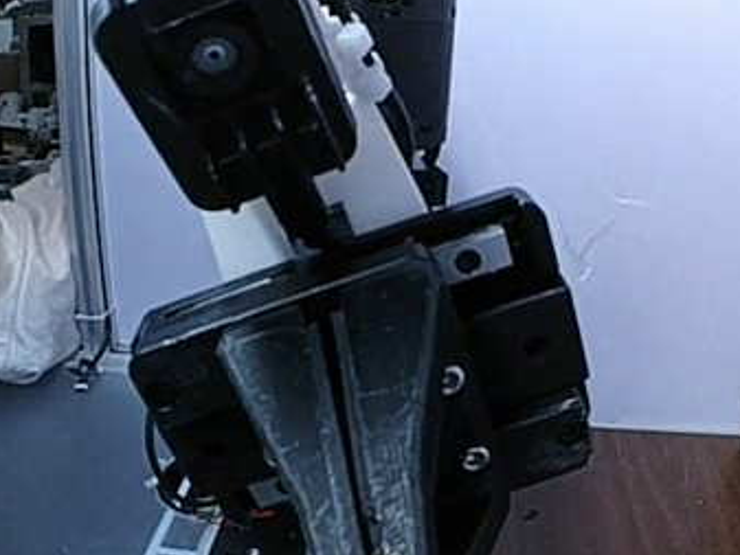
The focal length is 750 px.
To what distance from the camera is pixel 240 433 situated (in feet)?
0.549

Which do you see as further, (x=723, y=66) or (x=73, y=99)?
(x=73, y=99)

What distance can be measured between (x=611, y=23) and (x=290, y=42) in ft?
1.951

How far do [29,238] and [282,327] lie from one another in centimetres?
65.9

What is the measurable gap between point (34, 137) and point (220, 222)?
1.164 meters

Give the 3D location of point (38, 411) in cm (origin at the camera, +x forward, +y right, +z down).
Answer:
(67.4, -32.6, 12.8)

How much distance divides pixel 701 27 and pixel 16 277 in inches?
27.52

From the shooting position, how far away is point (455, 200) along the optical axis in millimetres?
714

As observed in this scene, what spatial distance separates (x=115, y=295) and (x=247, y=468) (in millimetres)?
651

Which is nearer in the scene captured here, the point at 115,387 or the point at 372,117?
the point at 372,117

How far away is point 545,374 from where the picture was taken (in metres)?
0.168

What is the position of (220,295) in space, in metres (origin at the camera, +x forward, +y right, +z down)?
(0.168, -0.034, 0.004)

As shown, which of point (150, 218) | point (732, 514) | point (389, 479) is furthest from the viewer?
point (150, 218)

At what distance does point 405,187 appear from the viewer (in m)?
0.166

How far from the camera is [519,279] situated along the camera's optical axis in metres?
0.164

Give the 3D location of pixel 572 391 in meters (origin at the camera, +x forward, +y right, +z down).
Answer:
(0.170, 0.048, 0.027)

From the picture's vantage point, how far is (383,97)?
15.8 centimetres

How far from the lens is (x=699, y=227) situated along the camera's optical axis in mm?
691

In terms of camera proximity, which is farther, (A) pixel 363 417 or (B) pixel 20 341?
(B) pixel 20 341

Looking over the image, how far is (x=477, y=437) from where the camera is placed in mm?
154

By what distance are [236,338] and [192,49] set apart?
59 millimetres

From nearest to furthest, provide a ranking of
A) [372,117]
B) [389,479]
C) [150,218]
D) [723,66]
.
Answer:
[389,479] < [372,117] < [723,66] < [150,218]

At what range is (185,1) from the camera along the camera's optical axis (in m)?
0.112
